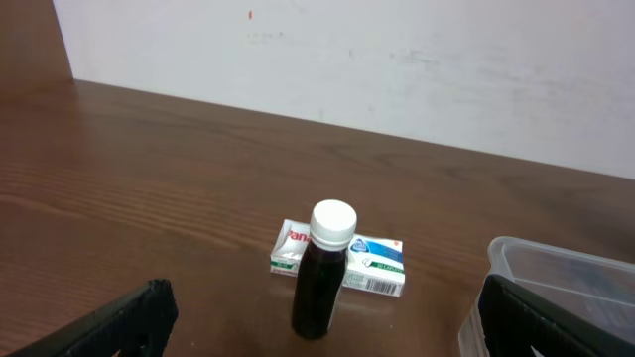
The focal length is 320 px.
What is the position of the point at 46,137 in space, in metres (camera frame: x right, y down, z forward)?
(-0.387, -0.060, 0.453)

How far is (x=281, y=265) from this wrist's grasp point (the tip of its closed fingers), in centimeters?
20.5

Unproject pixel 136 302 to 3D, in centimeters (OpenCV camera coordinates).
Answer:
(-4.4, 3.0, 7.7)

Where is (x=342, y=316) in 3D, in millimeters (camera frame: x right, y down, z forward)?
(20, 117, 274)

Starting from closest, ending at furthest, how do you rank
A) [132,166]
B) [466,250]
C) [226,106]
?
[466,250] → [132,166] → [226,106]

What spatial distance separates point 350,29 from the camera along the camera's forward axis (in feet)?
1.74

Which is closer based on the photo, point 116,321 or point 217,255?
point 116,321

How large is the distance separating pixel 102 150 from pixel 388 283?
16.35 inches

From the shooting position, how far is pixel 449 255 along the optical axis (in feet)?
1.17

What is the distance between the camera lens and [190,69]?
60.5 cm

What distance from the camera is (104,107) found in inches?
21.95

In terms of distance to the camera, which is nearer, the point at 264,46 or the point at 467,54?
the point at 467,54

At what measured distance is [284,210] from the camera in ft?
1.26

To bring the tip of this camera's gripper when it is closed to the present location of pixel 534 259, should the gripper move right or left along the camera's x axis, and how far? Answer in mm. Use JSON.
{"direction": "right", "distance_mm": 166}

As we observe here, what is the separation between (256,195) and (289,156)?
0.12 m

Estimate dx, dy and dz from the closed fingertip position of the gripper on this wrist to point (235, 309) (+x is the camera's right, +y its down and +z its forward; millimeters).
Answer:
(-68, 75, 172)

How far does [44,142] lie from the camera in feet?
1.44

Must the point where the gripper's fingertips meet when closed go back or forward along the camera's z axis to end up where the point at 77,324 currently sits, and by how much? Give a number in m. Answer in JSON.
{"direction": "back", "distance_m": 0.030}

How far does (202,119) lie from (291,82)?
171 millimetres

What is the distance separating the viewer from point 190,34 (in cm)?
57.1

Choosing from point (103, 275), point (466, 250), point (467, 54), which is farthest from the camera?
point (467, 54)

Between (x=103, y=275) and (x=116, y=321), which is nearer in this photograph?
(x=116, y=321)

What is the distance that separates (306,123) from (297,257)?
367mm

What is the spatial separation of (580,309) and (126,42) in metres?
0.76

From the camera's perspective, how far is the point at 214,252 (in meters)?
0.32

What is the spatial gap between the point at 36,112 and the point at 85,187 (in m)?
0.25

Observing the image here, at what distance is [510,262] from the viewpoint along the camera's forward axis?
0.815 ft
